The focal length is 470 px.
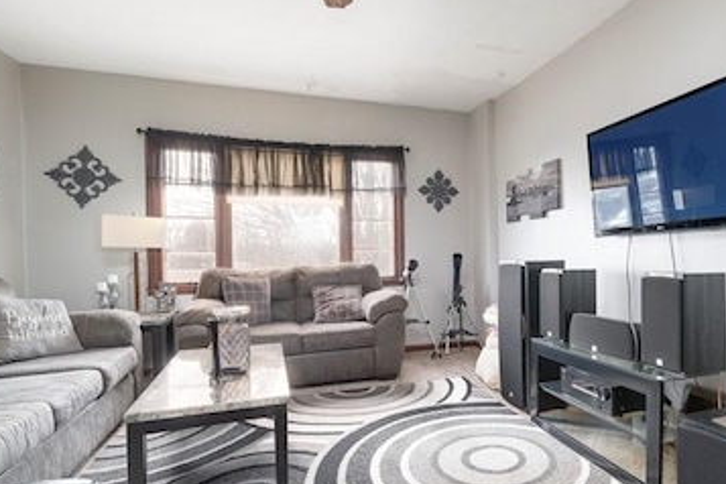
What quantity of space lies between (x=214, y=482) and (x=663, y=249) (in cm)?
274

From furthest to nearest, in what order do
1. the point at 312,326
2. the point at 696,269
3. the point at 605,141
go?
the point at 312,326 > the point at 605,141 > the point at 696,269

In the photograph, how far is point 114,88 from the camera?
481 cm

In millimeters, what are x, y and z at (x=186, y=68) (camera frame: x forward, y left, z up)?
(4518, 1401, 1465)

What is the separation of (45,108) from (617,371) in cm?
496

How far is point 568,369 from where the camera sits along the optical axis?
2.60 meters

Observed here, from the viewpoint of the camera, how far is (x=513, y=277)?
311 centimetres

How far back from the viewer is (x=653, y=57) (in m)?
2.59

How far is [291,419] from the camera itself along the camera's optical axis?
3.16 meters

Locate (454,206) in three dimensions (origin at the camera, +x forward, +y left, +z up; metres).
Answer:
(5.26, -1.11, 0.39)

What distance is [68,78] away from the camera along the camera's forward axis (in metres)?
4.75

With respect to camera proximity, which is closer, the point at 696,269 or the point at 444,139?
the point at 696,269

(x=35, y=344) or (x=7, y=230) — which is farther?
(x=7, y=230)

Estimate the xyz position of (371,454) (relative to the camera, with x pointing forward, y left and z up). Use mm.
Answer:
(2530, -80, -1153)

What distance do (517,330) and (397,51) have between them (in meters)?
2.36

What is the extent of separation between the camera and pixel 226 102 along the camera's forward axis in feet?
16.3

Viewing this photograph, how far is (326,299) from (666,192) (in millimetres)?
2981

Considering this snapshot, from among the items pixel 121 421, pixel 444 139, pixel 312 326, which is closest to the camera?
pixel 121 421

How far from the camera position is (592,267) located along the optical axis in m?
3.19

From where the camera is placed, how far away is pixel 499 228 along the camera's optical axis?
15.4ft

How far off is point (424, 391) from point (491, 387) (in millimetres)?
541

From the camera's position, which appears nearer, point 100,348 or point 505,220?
point 100,348

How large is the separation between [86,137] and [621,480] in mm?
4910
